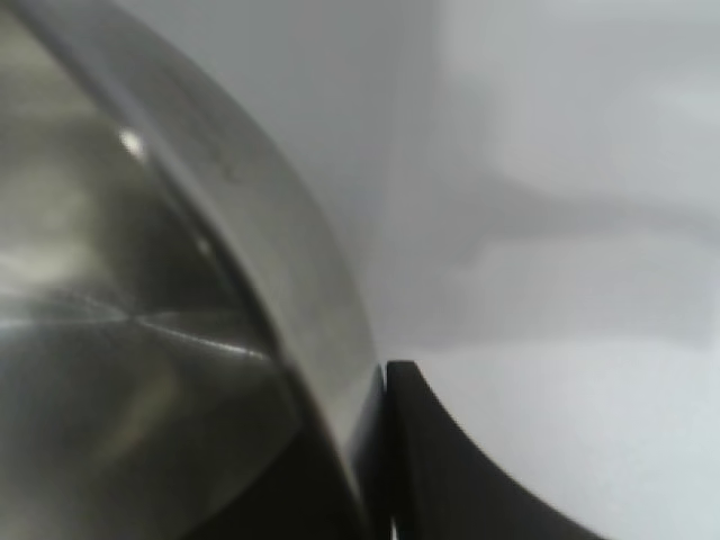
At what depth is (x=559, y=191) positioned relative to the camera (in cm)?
15.3

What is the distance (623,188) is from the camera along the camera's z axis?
5.81 inches

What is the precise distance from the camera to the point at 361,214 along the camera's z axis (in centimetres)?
17.4

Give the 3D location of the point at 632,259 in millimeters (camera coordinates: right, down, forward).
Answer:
(69, 0, 149)

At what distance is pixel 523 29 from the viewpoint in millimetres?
151

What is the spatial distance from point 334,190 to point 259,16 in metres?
0.058

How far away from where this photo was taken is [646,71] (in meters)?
0.142

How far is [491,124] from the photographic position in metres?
0.157

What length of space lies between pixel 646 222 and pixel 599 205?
0.47 inches

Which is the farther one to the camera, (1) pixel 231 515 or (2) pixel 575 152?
(2) pixel 575 152

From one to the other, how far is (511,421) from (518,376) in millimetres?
14

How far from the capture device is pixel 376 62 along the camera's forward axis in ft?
0.546

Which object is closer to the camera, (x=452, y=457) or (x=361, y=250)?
(x=452, y=457)

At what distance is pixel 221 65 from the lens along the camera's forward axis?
0.602 ft

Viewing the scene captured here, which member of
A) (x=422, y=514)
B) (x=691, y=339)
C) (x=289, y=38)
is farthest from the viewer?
(x=289, y=38)

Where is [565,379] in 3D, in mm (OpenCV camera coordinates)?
(55, 34, 159)

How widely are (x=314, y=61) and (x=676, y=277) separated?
0.116 metres

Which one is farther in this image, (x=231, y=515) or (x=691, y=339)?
(x=691, y=339)

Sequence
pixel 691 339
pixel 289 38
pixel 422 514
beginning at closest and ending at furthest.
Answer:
pixel 422 514 < pixel 691 339 < pixel 289 38

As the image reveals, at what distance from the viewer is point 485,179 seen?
0.524 feet

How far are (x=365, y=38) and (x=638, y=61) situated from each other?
73 millimetres

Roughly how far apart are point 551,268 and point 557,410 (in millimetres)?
40

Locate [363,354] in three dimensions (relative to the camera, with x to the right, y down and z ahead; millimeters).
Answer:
(0, 30, 179)
